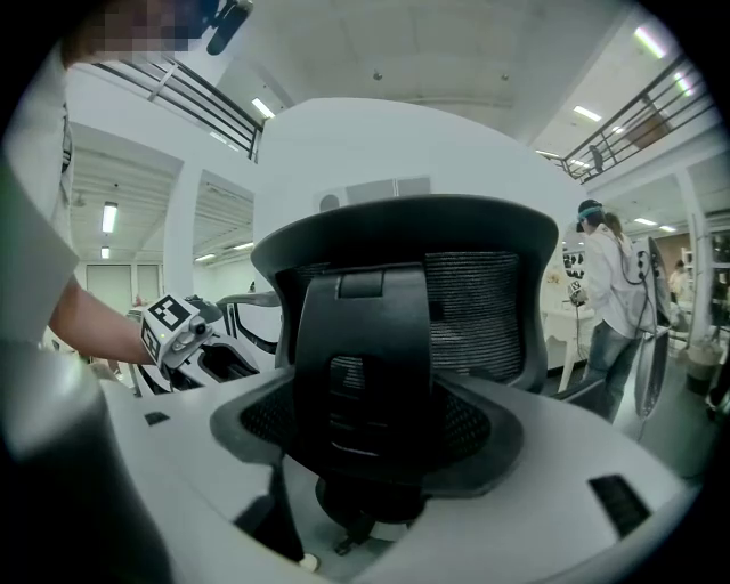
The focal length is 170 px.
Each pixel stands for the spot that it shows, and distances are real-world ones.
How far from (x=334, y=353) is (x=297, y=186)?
2032 mm

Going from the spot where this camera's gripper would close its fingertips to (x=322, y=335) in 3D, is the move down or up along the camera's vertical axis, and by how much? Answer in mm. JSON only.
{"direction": "up", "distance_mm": 25}

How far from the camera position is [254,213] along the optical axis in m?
1.878

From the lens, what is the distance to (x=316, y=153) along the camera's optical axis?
1533mm

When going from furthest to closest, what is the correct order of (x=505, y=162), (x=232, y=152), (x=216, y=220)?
(x=216, y=220)
(x=232, y=152)
(x=505, y=162)

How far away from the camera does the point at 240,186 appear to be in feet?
5.419

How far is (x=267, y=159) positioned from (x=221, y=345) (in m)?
2.624

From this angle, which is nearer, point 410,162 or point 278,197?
point 410,162

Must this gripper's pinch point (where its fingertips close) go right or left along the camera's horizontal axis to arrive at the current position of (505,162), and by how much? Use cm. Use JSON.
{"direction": "right", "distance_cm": 133.1}

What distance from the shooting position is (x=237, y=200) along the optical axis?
2.275m

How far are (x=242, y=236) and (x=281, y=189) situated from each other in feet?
9.635

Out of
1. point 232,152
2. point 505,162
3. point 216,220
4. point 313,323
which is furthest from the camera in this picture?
point 216,220

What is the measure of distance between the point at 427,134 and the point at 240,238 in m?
4.626

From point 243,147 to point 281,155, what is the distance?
793 millimetres

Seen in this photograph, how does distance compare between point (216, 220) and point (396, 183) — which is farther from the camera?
point (216, 220)

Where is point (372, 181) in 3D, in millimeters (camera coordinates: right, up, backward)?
(52, 888, -1315)

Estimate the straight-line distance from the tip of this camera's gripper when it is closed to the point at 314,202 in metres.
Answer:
1.584

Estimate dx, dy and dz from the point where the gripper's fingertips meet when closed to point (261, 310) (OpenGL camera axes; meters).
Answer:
(-0.822, -0.133, -1.132)

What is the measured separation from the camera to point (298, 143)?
5.312 ft

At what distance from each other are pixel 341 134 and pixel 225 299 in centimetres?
196.0

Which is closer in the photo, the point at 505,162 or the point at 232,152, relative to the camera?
the point at 505,162

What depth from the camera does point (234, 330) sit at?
1.155 metres

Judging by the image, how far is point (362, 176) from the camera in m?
1.381

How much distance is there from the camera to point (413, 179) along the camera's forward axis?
1226 millimetres

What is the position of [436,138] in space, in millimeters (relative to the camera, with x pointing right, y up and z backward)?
(648, 1378, -1232)

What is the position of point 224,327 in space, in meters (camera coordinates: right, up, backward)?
(-0.863, -0.247, -0.858)

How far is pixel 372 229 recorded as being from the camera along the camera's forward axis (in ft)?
0.345
